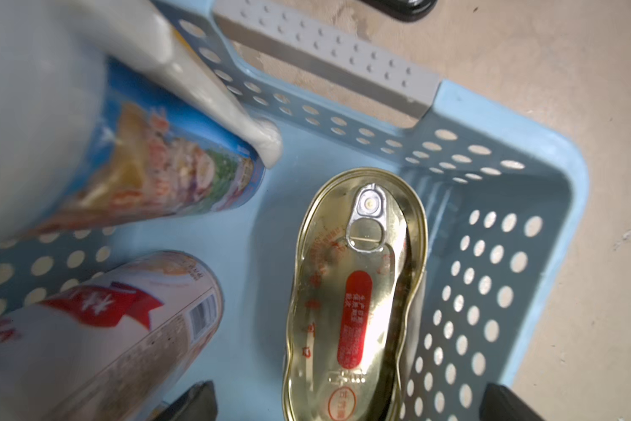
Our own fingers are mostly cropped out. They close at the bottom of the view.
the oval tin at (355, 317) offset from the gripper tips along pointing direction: 3.6 cm
